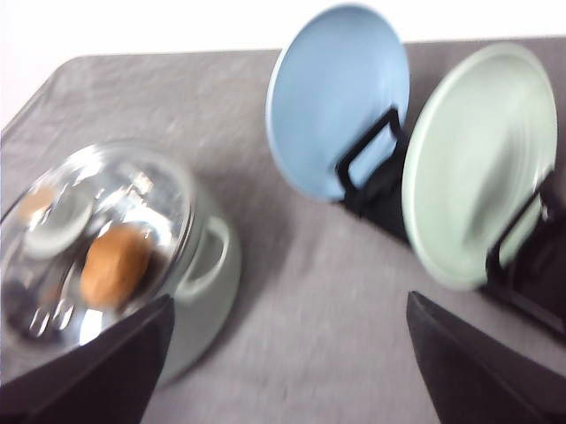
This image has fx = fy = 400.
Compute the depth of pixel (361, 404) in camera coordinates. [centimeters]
Looks like 36.9 cm.
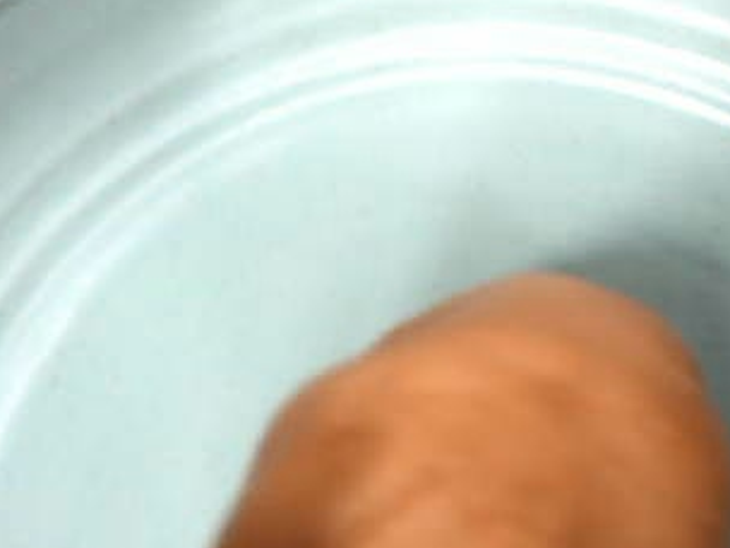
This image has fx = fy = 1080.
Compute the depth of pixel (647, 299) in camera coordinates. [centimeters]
Looks like 13.7 cm.
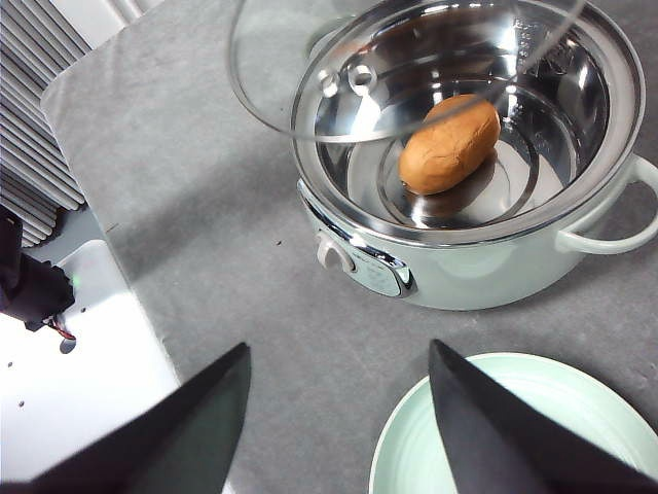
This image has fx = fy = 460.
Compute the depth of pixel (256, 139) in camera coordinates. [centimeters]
Looks like 54.6 cm.
